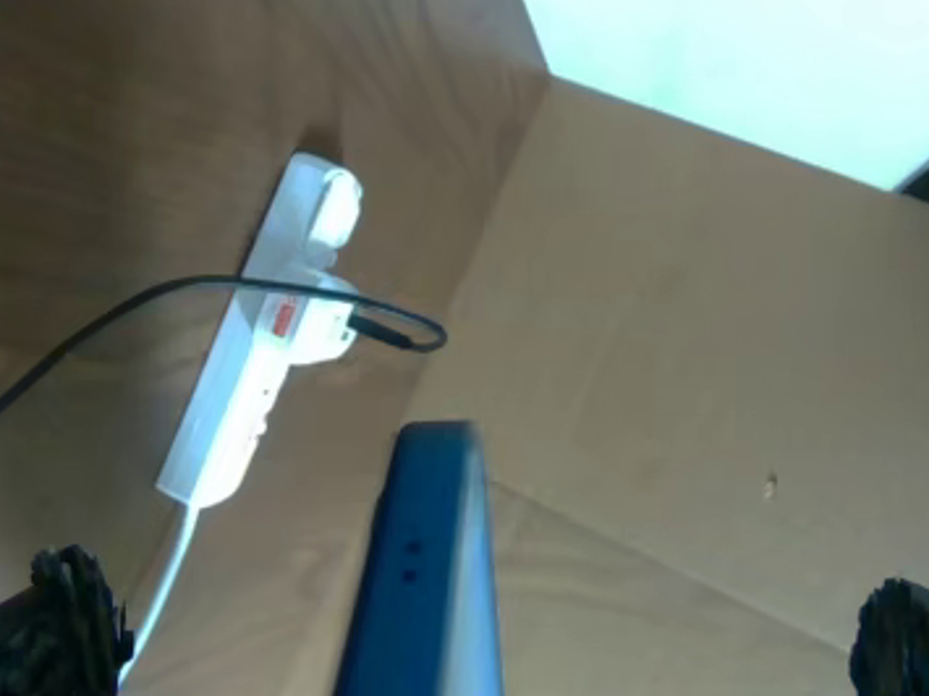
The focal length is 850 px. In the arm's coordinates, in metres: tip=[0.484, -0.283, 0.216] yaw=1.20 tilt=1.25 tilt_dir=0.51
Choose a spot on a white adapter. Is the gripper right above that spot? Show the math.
White adapter: at (283, 333)
Going straight down, the gripper lands: left of the picture
Gap right in the picture: about 0.127 m
Gap up in the picture: about -0.301 m
Picture right, in the arm's axes = (cos(yaw), sin(yaw)) = (cos(1.20), sin(1.20)) = (0.362, 0.932)
Picture up, in the arm's axes = (-sin(yaw), cos(yaw)) = (-0.932, 0.362)
Move = gap right * picture right + gap up * picture up = 0.127 * (0.362, 0.932) + (-0.301) * (-0.932, 0.362) = (0.327, 0.009) m
New position = tip + move = (0.484, -0.283) + (0.327, 0.009) = (0.811, -0.274) m
Length of the move = sqrt(0.327^2 + 0.009^2) = 0.327 m
Lined up (within 0.02 m)? 0.327 >= 0.02, so no
